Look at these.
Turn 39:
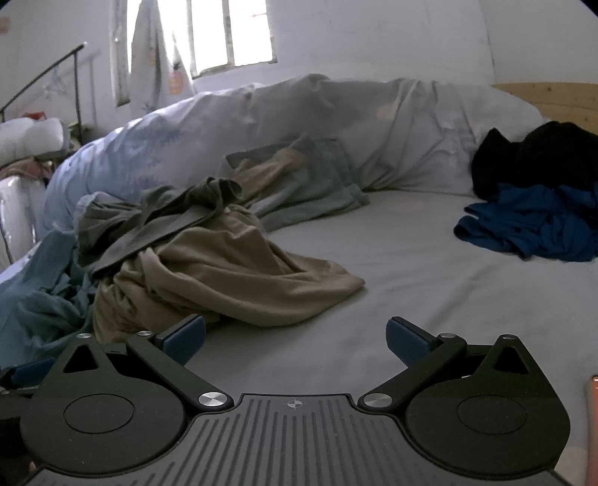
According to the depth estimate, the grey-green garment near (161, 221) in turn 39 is 11.9 inches from the camera.
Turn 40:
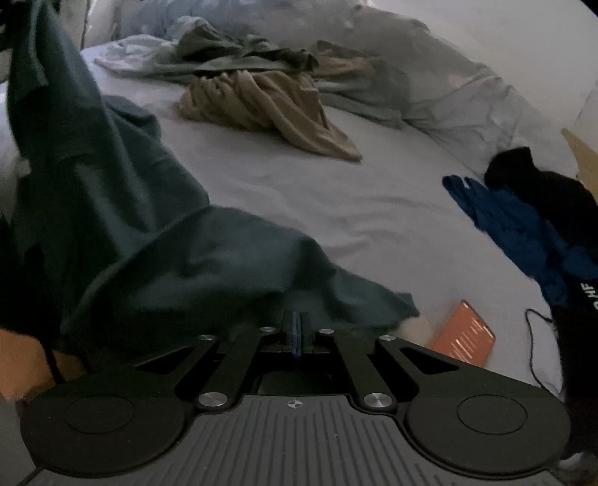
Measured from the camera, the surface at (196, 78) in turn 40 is 14.5 inches away.
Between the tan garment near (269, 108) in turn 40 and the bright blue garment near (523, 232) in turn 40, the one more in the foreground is the tan garment.
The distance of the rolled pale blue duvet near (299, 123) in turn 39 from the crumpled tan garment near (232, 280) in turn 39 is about 18.8 inches.
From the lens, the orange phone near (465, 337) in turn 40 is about 10.5 inches away.
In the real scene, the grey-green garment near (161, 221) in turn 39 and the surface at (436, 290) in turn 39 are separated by 12.6 inches, point to point.
